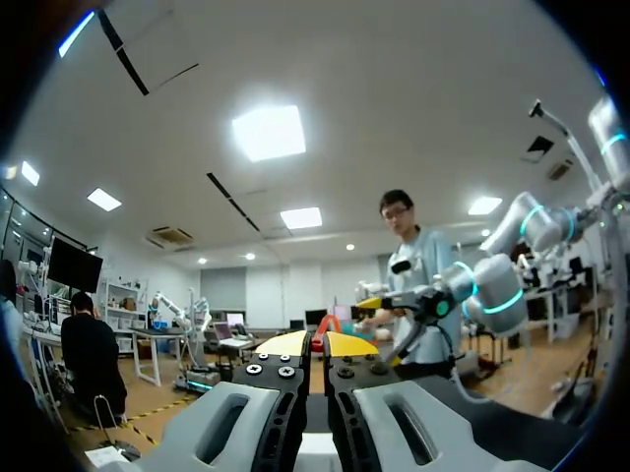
Q1. How far from the camera would you say the point at x=205, y=88 is?
A1. approximately 110 cm

Q2. the depth at the point at x=402, y=302?
A2. approximately 38 cm

Q3. How far is the point at x=171, y=170 away from the point at x=361, y=75?
A3. approximately 220 cm

Q4. Depth check: which is nearer the camera, the point at x=369, y=217 or the point at x=301, y=68?
A4. the point at x=301, y=68

Q5. Please tell me the depth of the point at x=171, y=170 as seen from the camera.
A5. approximately 188 cm

Q6. What's the difference between how far the point at x=277, y=172 is and how far the point at x=361, y=75 is from the camera?
A6. approximately 108 cm

